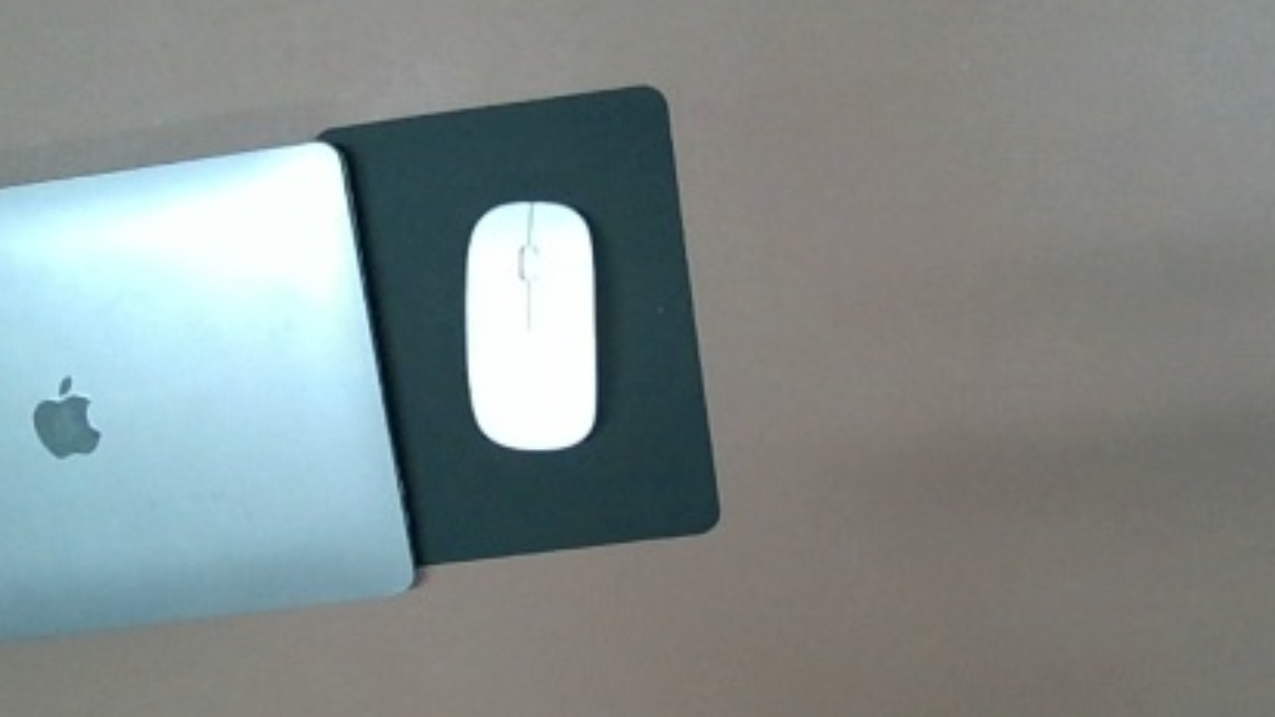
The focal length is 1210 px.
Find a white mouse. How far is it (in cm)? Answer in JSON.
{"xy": [532, 324], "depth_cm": 53.7}
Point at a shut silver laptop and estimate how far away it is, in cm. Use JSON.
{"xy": [57, 395], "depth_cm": 55.4}
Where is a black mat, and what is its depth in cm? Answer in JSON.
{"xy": [646, 178], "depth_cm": 54.5}
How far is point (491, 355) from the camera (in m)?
0.54
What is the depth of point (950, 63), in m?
0.54
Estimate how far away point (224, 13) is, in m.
0.54
